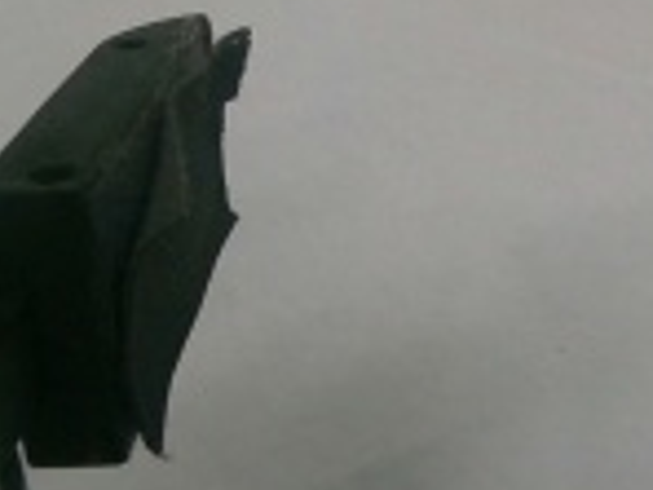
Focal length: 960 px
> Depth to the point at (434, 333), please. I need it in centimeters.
14.9 centimetres
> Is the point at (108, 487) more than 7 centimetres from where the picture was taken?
yep
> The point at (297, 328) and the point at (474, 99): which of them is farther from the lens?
the point at (474, 99)
